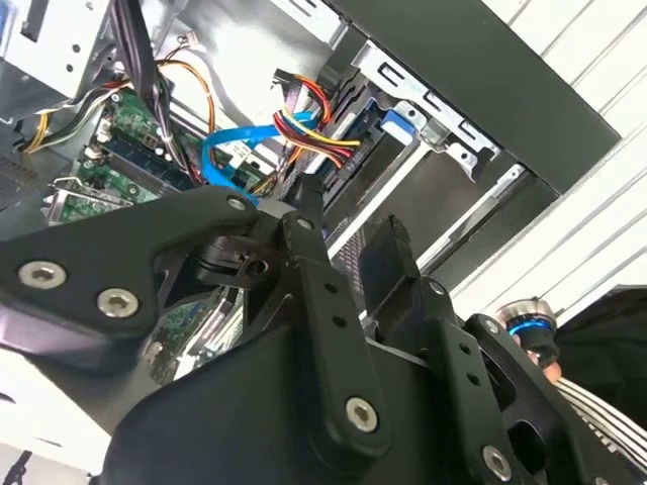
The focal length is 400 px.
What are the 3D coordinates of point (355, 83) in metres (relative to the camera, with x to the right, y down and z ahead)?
(0.022, -0.102, 0.260)

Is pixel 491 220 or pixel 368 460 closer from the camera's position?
pixel 368 460

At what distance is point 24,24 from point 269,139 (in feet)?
0.67

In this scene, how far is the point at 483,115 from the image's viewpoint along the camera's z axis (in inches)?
6.96

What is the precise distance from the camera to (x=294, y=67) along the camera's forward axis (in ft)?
1.08

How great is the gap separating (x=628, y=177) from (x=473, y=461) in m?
0.42

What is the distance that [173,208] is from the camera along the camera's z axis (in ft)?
0.30

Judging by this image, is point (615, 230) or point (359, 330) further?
point (615, 230)

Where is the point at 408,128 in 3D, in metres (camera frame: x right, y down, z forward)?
(0.042, -0.054, 0.195)

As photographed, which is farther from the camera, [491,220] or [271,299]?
[491,220]

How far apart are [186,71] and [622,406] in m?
0.79

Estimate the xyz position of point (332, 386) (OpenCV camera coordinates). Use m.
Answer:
(0.002, 0.023, 0.064)

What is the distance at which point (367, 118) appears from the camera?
20.6 cm

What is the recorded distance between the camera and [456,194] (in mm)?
256

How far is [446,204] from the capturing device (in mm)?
262

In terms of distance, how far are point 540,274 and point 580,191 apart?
0.329ft

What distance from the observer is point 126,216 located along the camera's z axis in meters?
0.08

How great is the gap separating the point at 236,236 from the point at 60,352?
0.05 metres

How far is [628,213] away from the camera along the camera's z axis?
396 millimetres

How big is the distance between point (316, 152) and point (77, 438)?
16.8 cm

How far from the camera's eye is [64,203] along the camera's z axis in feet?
1.18

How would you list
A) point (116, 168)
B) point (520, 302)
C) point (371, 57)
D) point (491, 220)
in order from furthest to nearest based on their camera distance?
point (520, 302) → point (116, 168) → point (491, 220) → point (371, 57)

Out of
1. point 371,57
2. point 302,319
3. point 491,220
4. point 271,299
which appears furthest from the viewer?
point 491,220
